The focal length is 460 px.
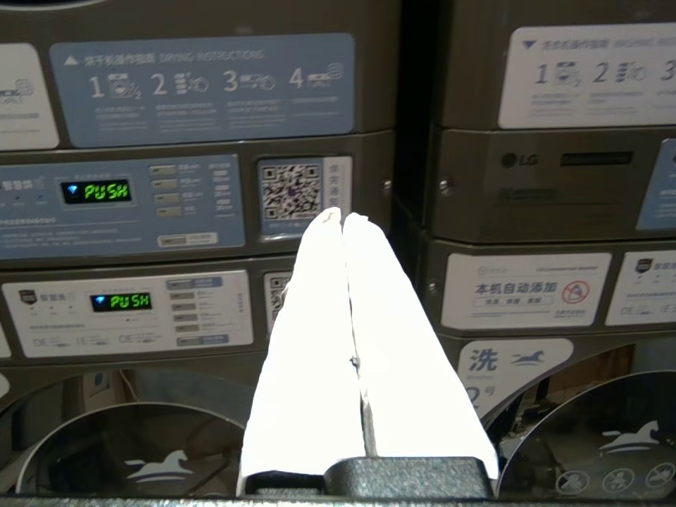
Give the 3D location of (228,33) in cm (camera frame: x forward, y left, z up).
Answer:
(42.2, 10.2, 20.5)

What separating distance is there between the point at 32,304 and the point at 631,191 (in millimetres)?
698

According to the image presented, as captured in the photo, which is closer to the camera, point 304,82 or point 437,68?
point 304,82

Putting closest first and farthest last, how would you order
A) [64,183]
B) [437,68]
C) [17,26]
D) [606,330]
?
[17,26]
[64,183]
[437,68]
[606,330]

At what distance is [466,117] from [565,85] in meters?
0.10

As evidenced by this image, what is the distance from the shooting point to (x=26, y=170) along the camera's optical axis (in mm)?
442

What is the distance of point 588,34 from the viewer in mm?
466

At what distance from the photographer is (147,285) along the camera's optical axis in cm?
51.4

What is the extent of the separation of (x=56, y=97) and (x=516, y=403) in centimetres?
68.9

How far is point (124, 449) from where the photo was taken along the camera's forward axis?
64.9 centimetres

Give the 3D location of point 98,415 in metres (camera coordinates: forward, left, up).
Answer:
(0.609, 0.333, -0.225)

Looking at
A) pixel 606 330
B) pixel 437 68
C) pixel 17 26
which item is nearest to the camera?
pixel 17 26

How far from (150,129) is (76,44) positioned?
0.10m

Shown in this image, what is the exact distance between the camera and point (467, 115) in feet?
1.65

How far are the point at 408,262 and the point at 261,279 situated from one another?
20.7cm

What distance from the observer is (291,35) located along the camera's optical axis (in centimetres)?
43.4

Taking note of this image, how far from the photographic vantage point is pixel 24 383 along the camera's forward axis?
55.5 cm

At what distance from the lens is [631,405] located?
2.372ft

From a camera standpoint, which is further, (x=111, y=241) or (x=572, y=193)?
(x=572, y=193)

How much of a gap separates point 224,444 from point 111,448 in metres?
0.17

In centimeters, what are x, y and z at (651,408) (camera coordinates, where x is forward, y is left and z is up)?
(73.2, -47.4, -23.6)

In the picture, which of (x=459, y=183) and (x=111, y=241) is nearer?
(x=111, y=241)

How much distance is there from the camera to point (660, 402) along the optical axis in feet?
2.39
